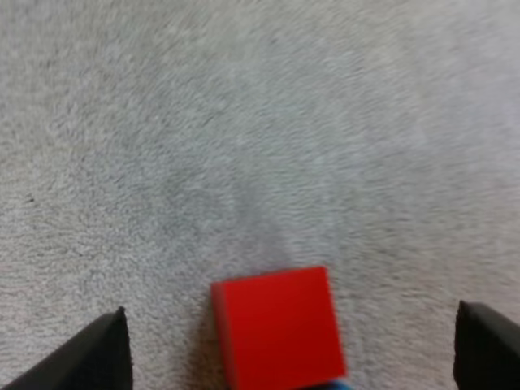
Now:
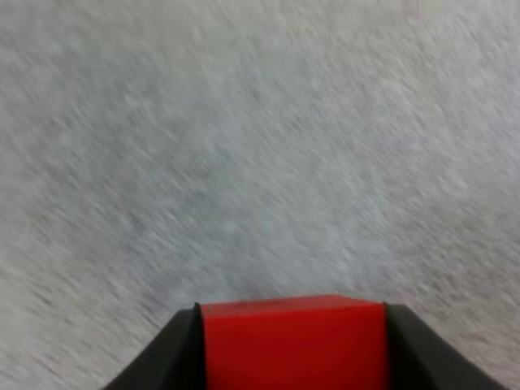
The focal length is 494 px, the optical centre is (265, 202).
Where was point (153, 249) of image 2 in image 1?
[178, 146]
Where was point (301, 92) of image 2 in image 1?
[311, 38]
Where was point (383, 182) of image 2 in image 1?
[363, 122]
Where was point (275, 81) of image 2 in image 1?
[291, 25]
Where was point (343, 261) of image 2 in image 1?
[324, 178]
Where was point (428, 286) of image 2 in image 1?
[385, 206]
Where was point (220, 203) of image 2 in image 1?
[235, 118]
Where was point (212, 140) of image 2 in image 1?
[234, 65]
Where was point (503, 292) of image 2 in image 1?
[438, 219]
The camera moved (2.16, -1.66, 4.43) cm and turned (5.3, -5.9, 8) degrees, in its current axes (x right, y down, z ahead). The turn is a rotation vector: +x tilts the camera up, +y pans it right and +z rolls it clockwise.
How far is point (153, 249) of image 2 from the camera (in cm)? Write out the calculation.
In image 1: (178, 146)
Lens distortion: small
Without the rotation = (178, 146) rotated by (-5.3, 5.9, -8) degrees = (226, 201)
Disparity in x = 226 - 153 = 73 px
Pixels from centre = 226 - 265 = -39 px
Depth = (focal length * move right - pixels from centre * move ahead) / disparity = (494 * 2.16 - (-39) * 4.43) / 73 = (1067.04 - (-172.77)) / 73 = 1239.81 / 73 = 17.0 cm
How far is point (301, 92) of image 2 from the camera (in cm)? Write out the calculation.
In image 1: (311, 38)
Lens distortion: small
Without the rotation = (311, 38) rotated by (-5.3, 5.9, -8) degrees = (341, 77)
Disparity in x = 341 - 301 = 40 px
Pixels from centre = 341 - 265 = 76 px
Depth = (focal length * move right - pixels from centre * move ahead) / disparity = (494 * 2.16 - 76 * 4.43) / 40 = (1067.04 - 336.68) / 40 = 730.36 / 40 = 18.3 cm
